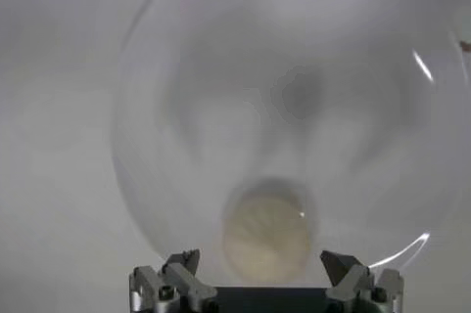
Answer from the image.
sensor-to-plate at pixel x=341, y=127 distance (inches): 12
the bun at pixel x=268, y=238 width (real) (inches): 3
